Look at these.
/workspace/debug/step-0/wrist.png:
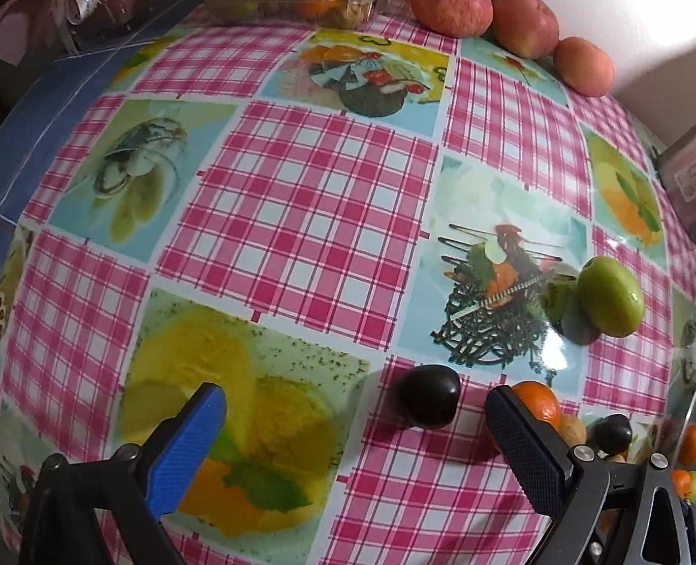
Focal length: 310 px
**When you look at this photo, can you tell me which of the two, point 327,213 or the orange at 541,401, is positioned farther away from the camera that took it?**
point 327,213

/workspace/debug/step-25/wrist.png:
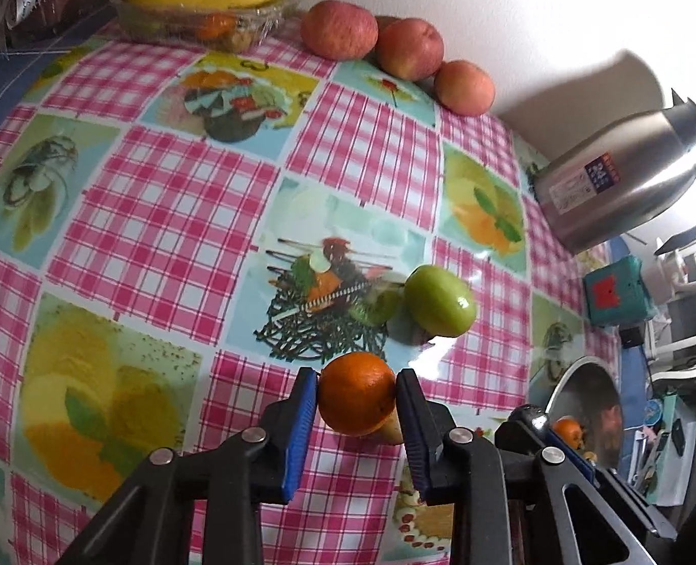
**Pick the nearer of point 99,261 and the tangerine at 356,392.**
tangerine at 356,392

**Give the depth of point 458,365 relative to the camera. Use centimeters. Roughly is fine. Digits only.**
21

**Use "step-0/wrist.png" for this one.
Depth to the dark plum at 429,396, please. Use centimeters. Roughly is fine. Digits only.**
11

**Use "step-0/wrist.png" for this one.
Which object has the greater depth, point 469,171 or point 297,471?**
point 469,171

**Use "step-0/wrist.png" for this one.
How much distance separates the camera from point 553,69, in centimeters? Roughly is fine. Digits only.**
22

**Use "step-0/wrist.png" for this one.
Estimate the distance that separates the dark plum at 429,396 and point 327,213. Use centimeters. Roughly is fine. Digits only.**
10

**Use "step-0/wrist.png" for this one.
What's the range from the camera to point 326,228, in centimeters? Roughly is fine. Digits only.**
15

